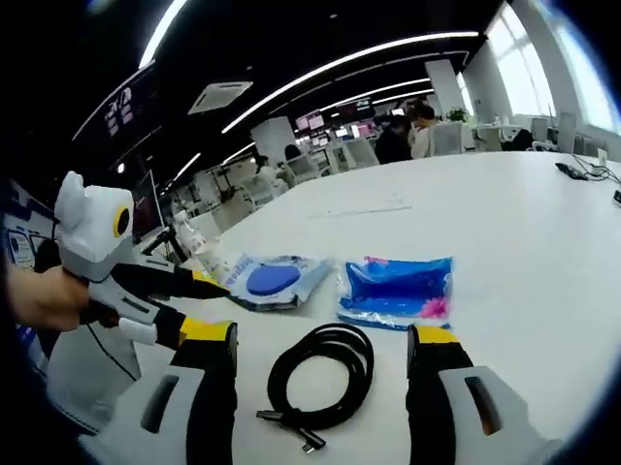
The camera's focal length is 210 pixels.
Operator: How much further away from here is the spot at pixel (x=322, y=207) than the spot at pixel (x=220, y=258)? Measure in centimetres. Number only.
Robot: 24.1
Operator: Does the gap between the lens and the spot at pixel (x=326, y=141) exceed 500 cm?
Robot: Nope.
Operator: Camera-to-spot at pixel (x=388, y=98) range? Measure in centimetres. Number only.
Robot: 466.5
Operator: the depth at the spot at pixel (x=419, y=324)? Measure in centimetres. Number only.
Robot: 17.6
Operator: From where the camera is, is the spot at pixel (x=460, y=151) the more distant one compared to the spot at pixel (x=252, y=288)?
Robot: Yep.
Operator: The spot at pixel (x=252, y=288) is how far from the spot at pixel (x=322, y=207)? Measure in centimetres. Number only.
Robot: 38.7
